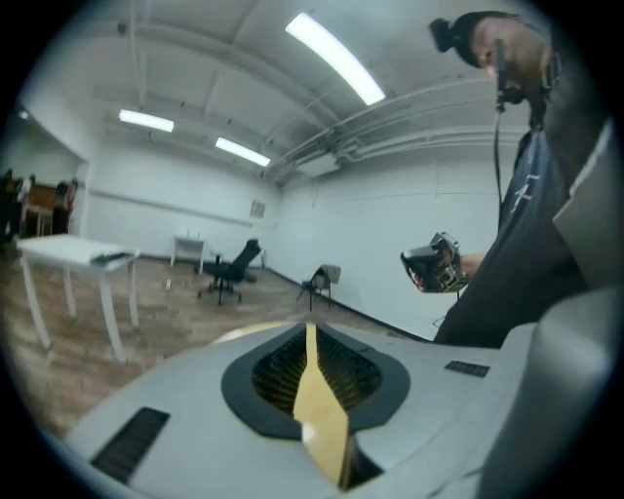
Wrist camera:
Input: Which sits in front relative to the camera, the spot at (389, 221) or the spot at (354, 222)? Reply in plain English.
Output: In this photo, of the spot at (389, 221) and the spot at (354, 222), the one closer to the camera is the spot at (389, 221).
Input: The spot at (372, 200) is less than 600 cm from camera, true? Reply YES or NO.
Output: YES
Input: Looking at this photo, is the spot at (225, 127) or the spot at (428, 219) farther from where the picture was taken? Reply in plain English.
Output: Between the spot at (225, 127) and the spot at (428, 219), the greater distance from the camera belongs to the spot at (225, 127).
